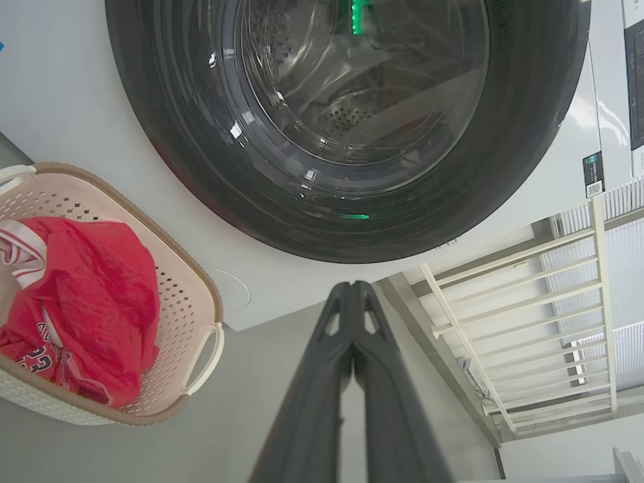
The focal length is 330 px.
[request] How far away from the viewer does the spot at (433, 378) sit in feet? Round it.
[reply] 6 ft, roughly.
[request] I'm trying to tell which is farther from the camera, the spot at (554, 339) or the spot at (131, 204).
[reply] The farther one is the spot at (554, 339).
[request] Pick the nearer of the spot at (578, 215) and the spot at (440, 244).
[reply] Pretty sure it's the spot at (440, 244).
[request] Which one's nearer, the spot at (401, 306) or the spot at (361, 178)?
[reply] Closer: the spot at (361, 178)
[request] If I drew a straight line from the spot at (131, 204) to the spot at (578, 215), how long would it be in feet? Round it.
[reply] approx 6 ft
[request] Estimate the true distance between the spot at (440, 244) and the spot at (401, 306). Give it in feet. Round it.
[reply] Around 4 ft.
